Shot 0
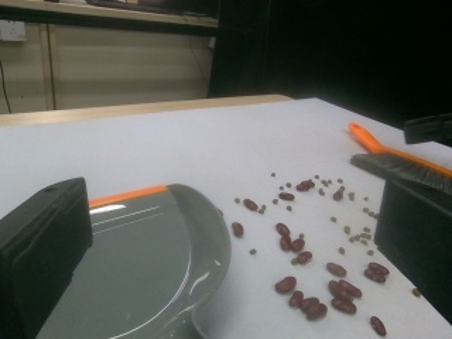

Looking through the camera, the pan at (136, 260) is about 208 mm away.
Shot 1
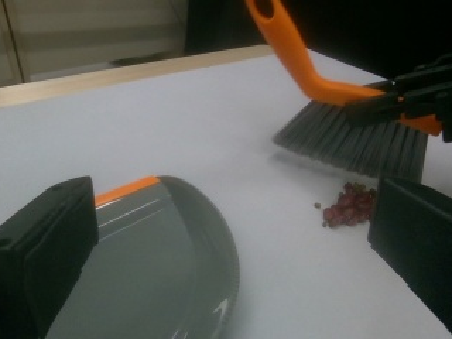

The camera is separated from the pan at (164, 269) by 201 mm.
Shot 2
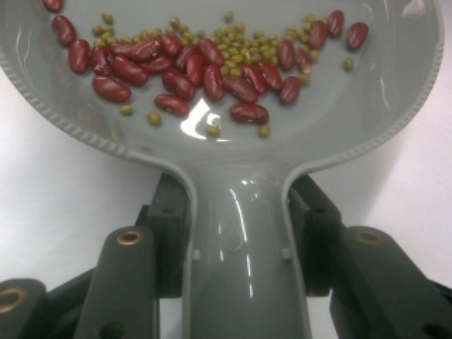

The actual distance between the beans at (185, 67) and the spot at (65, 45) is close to 61 mm.
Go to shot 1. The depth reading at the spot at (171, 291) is 189 mm.
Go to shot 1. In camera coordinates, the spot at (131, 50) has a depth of 1565 mm.
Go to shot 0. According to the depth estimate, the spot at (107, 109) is 504 mm from the camera.
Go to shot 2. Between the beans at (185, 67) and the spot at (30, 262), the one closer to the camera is the spot at (30, 262).
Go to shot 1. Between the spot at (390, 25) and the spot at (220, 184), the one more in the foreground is the spot at (220, 184).
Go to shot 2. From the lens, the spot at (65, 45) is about 148 mm away.
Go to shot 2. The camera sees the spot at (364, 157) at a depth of 182 mm.
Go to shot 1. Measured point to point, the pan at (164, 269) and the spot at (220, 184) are 103 mm apart.
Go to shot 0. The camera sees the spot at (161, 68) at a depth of 1629 mm.
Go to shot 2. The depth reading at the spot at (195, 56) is 162 mm.
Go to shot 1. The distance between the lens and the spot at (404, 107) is 246 mm.
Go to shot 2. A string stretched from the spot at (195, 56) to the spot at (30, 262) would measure 128 mm.
